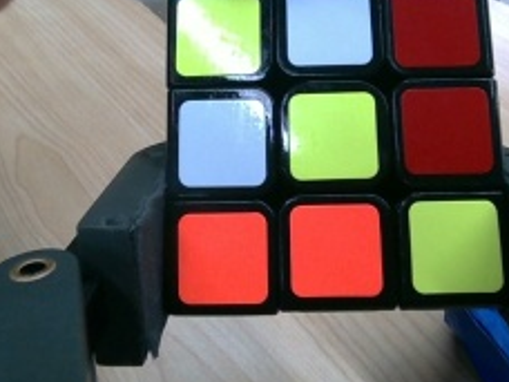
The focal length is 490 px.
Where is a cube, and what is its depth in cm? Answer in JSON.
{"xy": [331, 146], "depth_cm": 8.3}
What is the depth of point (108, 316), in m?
0.07
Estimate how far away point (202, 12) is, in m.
0.09
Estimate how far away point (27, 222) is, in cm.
20.4
